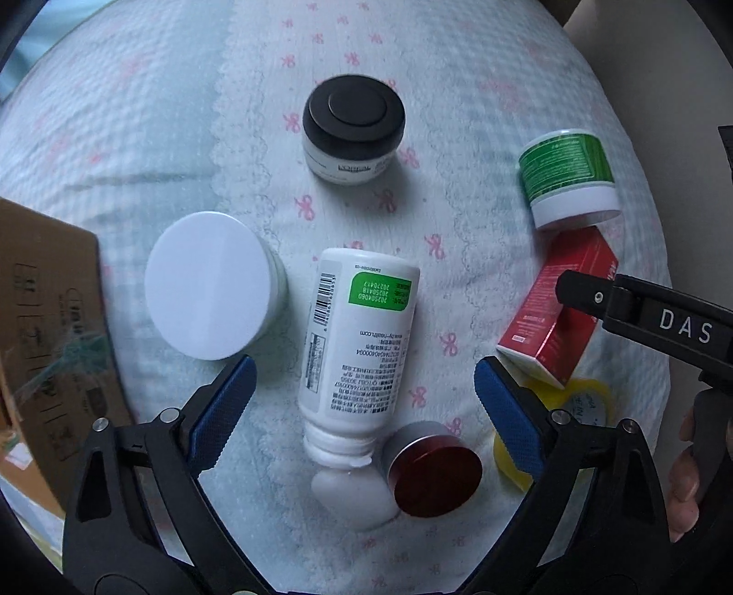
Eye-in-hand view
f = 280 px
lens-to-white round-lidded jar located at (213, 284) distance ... 109 mm
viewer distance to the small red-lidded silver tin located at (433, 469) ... 120 mm
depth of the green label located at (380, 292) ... 111 mm
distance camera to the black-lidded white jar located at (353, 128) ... 117 mm
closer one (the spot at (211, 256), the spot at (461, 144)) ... the spot at (211, 256)
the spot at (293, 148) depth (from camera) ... 154 mm
